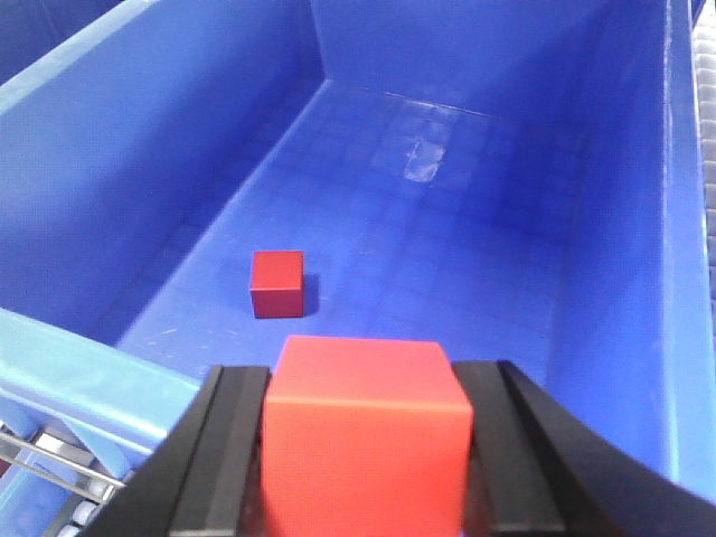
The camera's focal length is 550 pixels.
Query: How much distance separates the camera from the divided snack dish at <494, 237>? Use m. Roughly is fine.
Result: I can't answer that: there isn't a divided snack dish in the photo.
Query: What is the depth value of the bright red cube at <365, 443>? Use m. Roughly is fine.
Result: 0.09m
